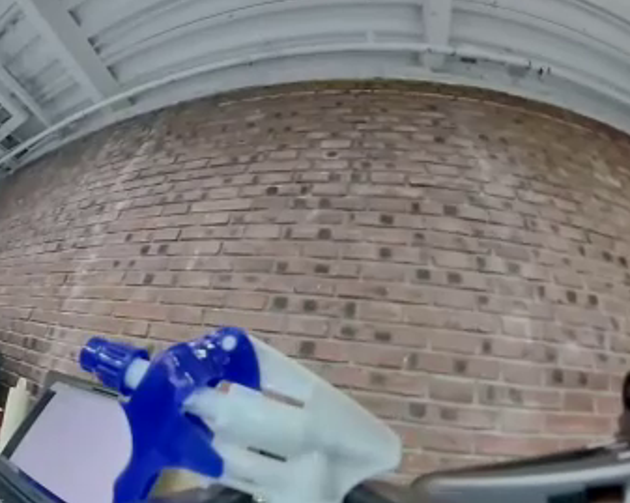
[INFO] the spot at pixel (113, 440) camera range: 304 mm
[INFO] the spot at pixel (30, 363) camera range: 660 mm
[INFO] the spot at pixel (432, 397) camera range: 536 mm
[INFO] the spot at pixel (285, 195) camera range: 908 mm
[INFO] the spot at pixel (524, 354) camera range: 574 mm
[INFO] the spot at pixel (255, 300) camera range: 706 mm
